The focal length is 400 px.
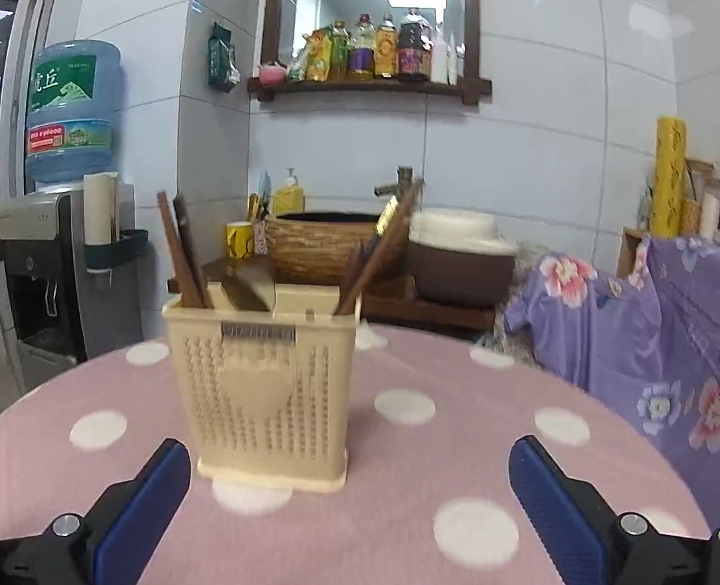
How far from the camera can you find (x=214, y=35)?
0.92 metres

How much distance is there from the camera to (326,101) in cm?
119.2

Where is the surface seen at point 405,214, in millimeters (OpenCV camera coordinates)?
(35, -61, 304)

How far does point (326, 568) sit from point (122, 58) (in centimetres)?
127.3

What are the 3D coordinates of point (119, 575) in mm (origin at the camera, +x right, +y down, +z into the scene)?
(-49, 57, 55)

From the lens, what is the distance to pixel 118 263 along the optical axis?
83.1 cm

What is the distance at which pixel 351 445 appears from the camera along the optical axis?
14.47 inches

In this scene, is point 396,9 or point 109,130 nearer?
point 109,130

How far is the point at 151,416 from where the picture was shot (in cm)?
37.9

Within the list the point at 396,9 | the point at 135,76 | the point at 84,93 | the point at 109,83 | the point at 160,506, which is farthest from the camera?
the point at 396,9

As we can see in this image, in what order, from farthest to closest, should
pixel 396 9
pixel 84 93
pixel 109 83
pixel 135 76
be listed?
pixel 396 9 → pixel 135 76 → pixel 109 83 → pixel 84 93

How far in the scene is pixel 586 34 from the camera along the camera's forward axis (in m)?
0.95

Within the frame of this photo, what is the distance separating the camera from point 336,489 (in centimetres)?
30.4

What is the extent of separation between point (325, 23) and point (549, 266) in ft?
3.44

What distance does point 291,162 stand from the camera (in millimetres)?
1267

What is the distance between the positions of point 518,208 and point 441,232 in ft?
1.79

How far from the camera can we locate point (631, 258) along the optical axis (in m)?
1.06

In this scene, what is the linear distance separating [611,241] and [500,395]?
0.97 metres

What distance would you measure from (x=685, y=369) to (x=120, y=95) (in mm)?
1592

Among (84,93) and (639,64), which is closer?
(84,93)

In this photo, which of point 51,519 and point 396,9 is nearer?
point 51,519

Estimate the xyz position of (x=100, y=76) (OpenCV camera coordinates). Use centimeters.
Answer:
(-65.2, -57.4, 75.0)

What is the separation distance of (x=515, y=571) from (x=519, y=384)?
1.000 feet
